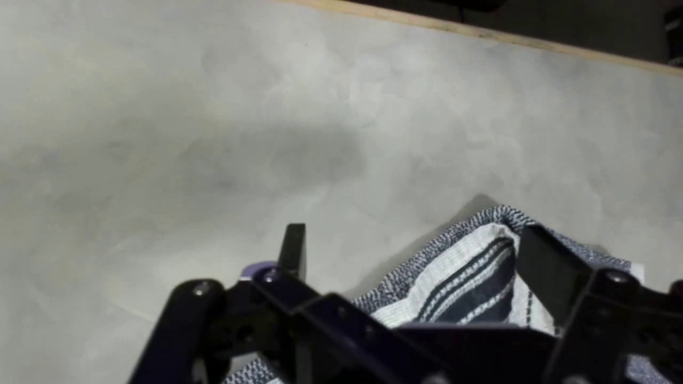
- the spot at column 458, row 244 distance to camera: 28.3 cm
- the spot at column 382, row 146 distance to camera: 26.8 cm
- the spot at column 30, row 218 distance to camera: 19.2 cm
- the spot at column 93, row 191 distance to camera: 20.2 cm
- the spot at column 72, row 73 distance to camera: 20.1 cm
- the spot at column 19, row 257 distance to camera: 19.0 cm
